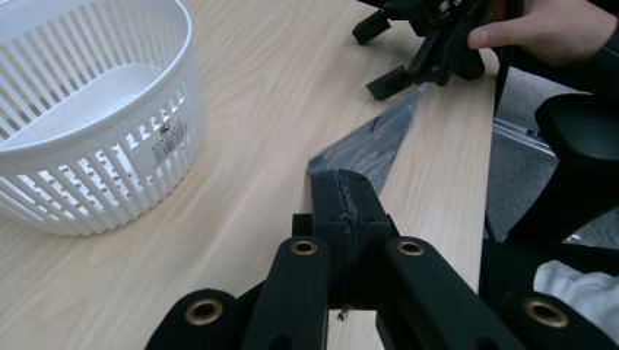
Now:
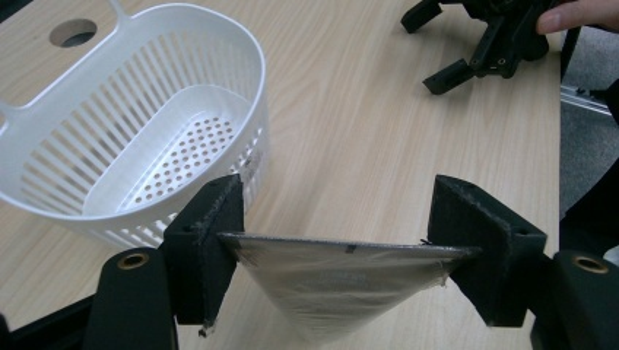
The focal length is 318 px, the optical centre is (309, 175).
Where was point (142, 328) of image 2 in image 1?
on the gripper
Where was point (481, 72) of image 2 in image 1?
[418, 79]
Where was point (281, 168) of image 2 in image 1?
[214, 154]
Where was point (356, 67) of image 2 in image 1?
[306, 69]
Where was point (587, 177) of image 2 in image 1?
hidden
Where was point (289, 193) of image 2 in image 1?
[219, 178]
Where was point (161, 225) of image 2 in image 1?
[52, 180]
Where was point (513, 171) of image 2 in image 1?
[444, 175]
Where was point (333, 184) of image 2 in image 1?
[266, 173]
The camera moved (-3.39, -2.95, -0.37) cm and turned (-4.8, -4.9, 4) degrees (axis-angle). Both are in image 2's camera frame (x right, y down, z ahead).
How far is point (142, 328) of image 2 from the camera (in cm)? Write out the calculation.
Match in image 1: it moves with the camera, so can't triangulate
Depth by eye: about 5.0 cm
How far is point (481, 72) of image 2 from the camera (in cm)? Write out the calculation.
Match in image 1: (418, 79)
Lens distortion: small
Without the rotation = (418, 79) rotated by (4.8, 4.9, -4) degrees = (445, 36)
Disparity in x = 445 - 481 = -36 px
Pixels from centre = 445 - 309 = 136 px
Depth = (focal length * move right - pixels from centre * move ahead) / disparity = (318 * (-3.39) - 136 * (-0.37)) / (-36) = (-1078.02 - (-50.32)) / (-36) = -1027.7 / (-36) = 28.5 cm
